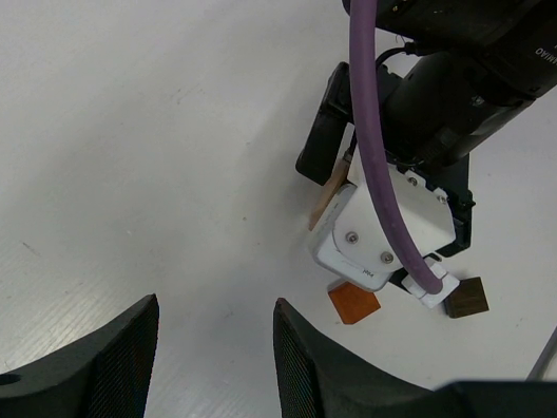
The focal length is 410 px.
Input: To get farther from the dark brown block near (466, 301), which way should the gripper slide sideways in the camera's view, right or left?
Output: Left
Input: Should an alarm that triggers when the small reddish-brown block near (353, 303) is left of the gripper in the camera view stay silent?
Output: Yes
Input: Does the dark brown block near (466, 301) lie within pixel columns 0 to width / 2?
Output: No
